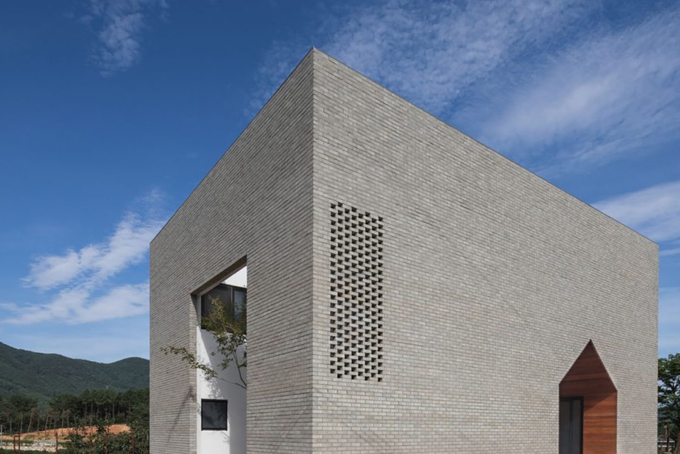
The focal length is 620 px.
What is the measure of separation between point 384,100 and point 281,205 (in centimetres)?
306

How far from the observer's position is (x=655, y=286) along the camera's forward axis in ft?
71.6

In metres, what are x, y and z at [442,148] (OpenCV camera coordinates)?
(2.30, -1.77, 13.85)

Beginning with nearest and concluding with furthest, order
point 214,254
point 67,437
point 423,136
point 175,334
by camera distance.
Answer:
point 423,136
point 214,254
point 175,334
point 67,437

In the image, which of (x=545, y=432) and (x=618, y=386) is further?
(x=618, y=386)

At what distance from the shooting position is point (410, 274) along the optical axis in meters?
12.5

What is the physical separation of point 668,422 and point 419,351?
30793 millimetres

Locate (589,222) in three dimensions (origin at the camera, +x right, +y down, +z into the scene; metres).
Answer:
(7.64, -0.15, 18.67)

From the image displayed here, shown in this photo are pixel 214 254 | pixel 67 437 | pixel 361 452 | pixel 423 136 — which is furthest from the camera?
pixel 67 437

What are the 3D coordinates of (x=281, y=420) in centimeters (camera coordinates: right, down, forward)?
(-108, 359, 1153)

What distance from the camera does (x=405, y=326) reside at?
12228mm

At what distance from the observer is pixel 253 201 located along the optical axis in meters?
13.9

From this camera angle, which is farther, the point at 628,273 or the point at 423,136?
the point at 628,273

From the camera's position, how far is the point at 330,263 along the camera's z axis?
11.3 metres

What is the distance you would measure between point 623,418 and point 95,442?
23.3 metres

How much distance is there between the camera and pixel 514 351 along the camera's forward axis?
1479 centimetres

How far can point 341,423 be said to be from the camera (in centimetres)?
1083

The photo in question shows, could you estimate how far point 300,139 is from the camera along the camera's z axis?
38.6 ft

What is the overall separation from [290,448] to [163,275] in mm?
11586

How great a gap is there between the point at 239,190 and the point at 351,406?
6.13m

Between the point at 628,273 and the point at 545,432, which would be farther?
the point at 628,273

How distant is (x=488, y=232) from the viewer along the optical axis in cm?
1463

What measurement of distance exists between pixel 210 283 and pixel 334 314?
22.0 ft
